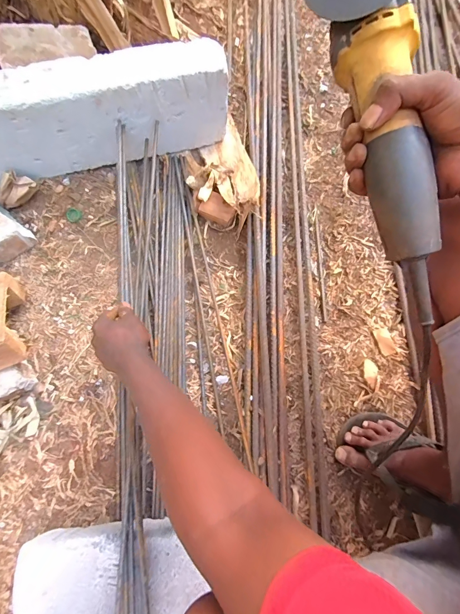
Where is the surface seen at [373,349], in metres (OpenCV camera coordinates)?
(0.304, 0.089, 0.702)

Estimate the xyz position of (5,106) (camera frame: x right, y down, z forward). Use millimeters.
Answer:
(-430, -384, 636)

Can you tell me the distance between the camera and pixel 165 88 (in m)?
0.686

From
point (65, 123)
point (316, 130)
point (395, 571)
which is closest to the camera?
point (395, 571)

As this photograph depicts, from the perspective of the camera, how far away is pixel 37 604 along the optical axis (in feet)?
1.582

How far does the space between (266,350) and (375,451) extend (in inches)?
10.44

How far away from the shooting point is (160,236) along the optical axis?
30.51 inches

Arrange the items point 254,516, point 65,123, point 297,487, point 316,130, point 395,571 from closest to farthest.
point 254,516, point 395,571, point 297,487, point 65,123, point 316,130

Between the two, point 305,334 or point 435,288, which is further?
point 305,334

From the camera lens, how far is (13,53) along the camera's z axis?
76.2 centimetres

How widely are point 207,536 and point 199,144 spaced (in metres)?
0.854

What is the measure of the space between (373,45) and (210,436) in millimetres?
391

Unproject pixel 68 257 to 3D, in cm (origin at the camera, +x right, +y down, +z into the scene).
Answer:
(-37.6, -11.5, 77.5)

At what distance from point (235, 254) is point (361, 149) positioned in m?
0.502

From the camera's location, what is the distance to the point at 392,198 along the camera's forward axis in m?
0.286

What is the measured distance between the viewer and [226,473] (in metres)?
0.303

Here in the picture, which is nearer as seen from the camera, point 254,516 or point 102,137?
point 254,516

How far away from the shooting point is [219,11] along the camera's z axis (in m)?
0.988

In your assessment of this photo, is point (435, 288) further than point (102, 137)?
No

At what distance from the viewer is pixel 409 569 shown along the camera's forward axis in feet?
1.161

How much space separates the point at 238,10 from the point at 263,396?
1.150 metres

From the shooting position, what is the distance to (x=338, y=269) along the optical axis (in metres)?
0.761

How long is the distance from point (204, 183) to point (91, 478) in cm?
66.3
